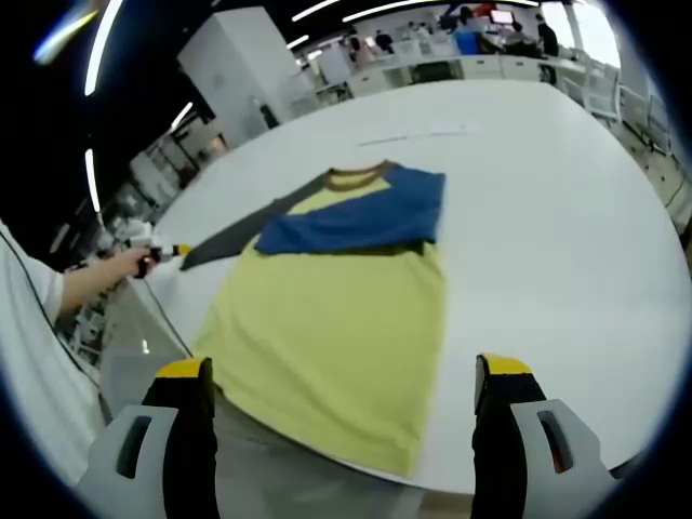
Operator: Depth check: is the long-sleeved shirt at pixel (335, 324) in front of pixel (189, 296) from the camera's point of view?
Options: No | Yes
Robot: Yes
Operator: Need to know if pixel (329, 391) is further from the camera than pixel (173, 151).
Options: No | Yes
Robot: No
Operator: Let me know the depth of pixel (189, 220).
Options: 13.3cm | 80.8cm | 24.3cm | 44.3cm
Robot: 80.8cm
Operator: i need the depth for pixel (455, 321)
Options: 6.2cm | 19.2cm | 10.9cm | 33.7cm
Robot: 19.2cm
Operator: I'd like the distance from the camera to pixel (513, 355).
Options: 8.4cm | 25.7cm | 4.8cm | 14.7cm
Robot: 14.7cm
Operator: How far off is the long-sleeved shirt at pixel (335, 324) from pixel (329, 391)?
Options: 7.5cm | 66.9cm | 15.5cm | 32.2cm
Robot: 7.5cm
